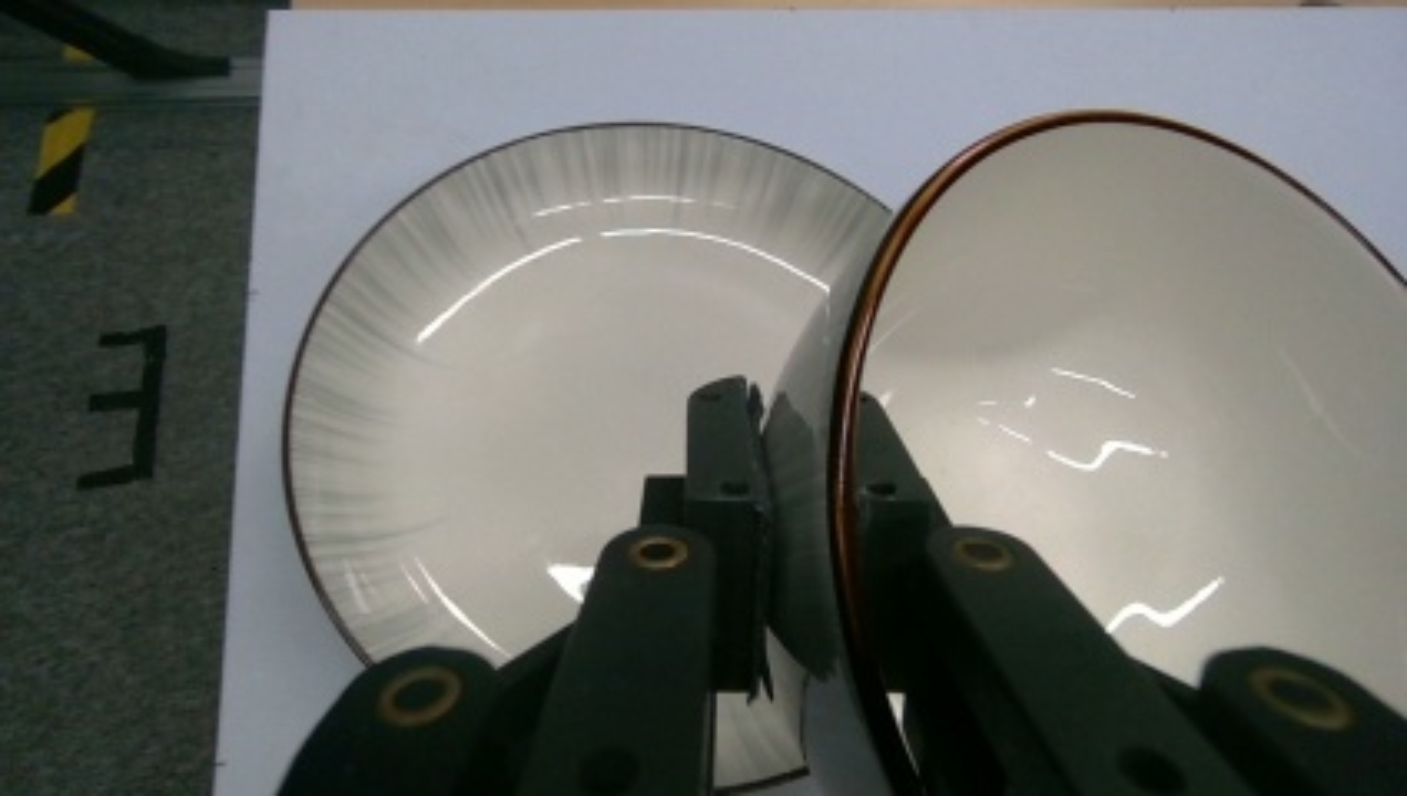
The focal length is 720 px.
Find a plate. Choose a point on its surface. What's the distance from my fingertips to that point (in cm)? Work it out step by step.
Where the fingertips would meet: at (765, 446), depth ≈ 11.4 cm
Plate: at (602, 270), depth ≈ 21.7 cm
Forward = object depth - fingertip depth = 21.7 - 11.4 = 10.3 cm
Right of the fingertips ≈ -4.0 cm
Down from the fingertips ≈ -4.6 cm
Distance = √(forward² + right² + down²) = √(10.3² + (-4.0)² + (-4.6)²) = 12.0 cm
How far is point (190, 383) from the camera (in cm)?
84.6
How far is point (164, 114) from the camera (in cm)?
100.3
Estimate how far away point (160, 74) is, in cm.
100.6
